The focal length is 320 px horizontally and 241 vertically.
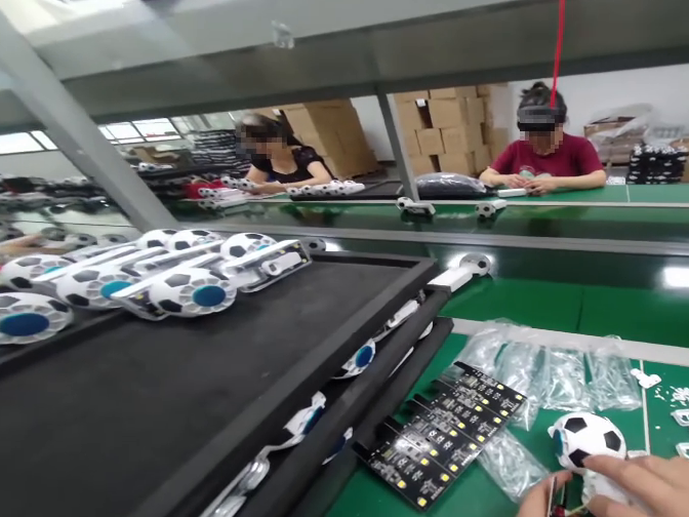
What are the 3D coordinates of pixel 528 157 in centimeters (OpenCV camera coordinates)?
(77.3, -61.5, 132.2)

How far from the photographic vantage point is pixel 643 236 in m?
1.213

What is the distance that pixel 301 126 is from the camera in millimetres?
6035

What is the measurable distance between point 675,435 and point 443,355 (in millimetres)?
294

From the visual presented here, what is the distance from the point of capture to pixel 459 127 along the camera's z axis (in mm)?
4434

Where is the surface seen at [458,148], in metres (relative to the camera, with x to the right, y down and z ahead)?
(1.500, -2.023, 4.443)

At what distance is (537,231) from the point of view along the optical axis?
4.736ft

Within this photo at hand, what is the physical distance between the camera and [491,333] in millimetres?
408

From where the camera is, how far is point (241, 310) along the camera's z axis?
415mm

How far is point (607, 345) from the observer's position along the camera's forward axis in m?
0.319

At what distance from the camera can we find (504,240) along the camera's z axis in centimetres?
132.8

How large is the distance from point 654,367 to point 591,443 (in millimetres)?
190

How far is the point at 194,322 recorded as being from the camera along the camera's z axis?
16.42 inches

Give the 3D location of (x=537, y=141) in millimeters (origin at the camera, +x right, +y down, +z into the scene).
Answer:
(718, -629, 1157)
